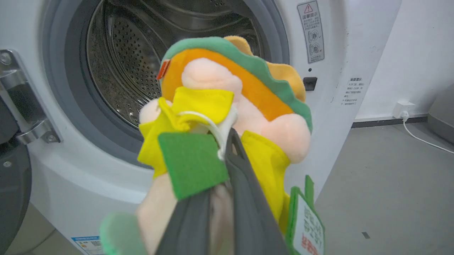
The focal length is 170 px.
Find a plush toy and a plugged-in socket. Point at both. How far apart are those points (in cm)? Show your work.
Plush toy: pixel (220, 81), depth ≈ 11.0 cm
Plugged-in socket: pixel (404, 106), depth ≈ 94.3 cm
Offset in the image plane ≈ 103.3 cm
Depth offset = 94.3 - 11.0 = 83.3 cm
Straight-line distance = √(offset in the image plane² + depth offset²) = √(103.3² + 83.3²) = 132.7 cm
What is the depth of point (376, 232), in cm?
52.7
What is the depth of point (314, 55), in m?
0.251
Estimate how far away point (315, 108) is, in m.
0.295
